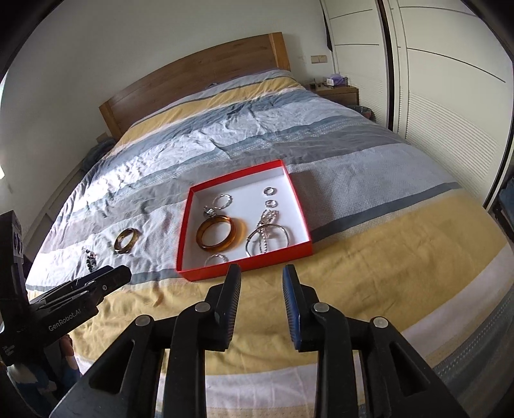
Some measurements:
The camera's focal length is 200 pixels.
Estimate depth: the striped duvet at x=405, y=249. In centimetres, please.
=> 23.3cm
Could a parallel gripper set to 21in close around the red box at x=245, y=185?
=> Yes
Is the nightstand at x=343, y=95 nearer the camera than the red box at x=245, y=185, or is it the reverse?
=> The red box
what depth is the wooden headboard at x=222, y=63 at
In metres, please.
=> 1.294m
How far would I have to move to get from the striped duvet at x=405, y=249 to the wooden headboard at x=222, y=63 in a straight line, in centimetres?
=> 183.2cm
